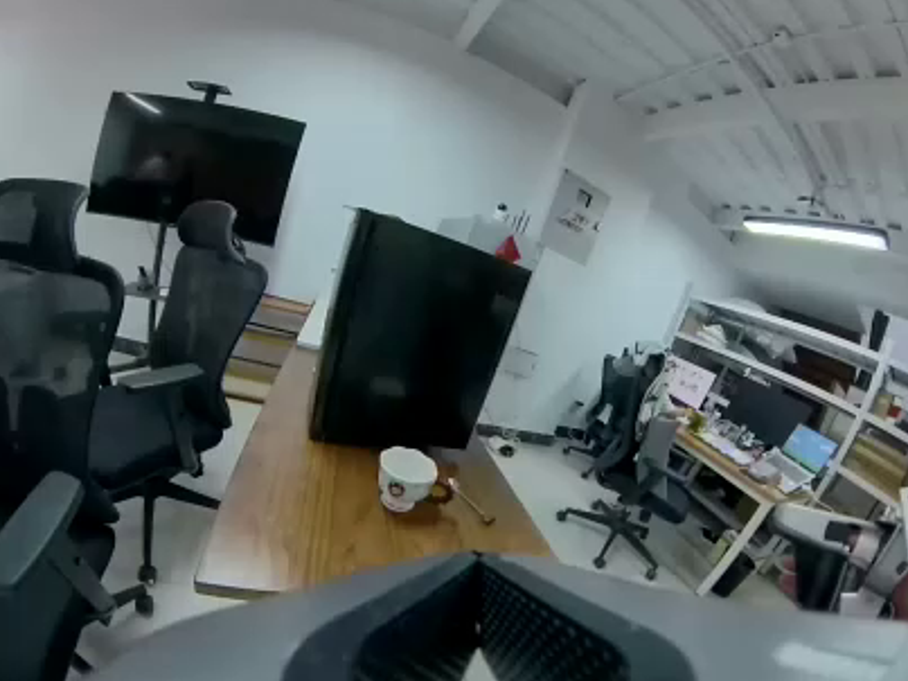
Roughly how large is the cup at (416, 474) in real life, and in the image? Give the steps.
True span ≈ 11.1 cm
Edge pixels: (379, 484), (438, 469)
Span in the image = √((438 − 379)² + (484 − 469)²) = 61 px
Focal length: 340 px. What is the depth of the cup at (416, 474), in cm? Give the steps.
Depth = focal length × true span / span in the image = 340 × 11.1 / 61 = 61.9 cm
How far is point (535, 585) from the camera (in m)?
0.09
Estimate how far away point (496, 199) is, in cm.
224.5
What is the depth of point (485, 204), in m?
2.24
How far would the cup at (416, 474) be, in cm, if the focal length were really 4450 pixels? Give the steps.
Depth = focal length × true span / span in the image = 4450 × 11.1 / 61 = 809.8 cm
